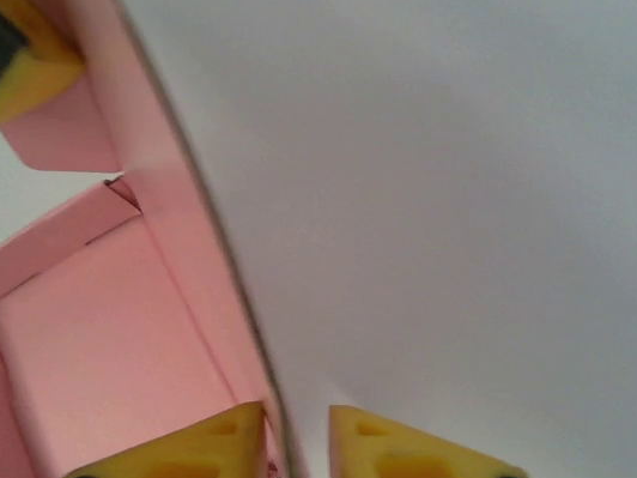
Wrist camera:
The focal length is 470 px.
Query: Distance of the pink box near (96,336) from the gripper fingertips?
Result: About 181 mm straight-line.
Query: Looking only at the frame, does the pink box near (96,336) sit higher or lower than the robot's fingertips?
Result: In the frame, the pink box near (96,336) appears higher than the robot's fingertips.
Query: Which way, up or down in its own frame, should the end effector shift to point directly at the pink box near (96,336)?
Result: Move the gripper down.
